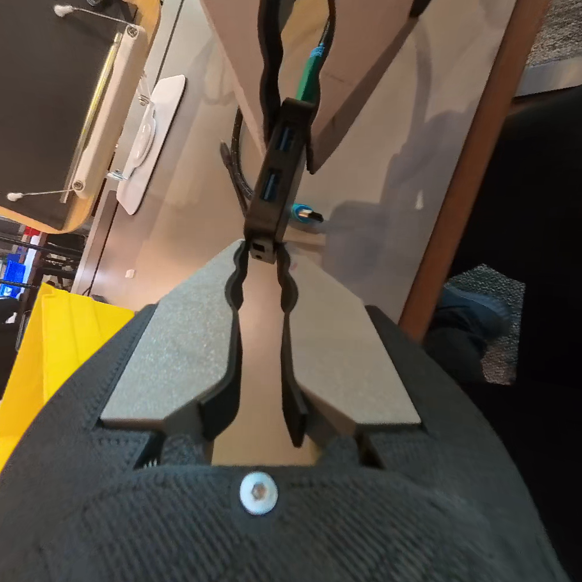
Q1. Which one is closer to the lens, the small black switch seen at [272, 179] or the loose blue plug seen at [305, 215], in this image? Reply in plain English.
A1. The small black switch, it seems.

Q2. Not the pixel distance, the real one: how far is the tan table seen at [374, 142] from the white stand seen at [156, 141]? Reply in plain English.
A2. Estimated: 408 millimetres.

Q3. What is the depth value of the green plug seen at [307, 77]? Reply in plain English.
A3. 133 millimetres, roughly.

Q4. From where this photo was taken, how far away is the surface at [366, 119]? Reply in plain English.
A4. About 190 millimetres from the camera.

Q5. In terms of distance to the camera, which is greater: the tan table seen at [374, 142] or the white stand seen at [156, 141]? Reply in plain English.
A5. I'd go with the white stand.

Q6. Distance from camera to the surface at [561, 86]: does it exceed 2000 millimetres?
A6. Nope

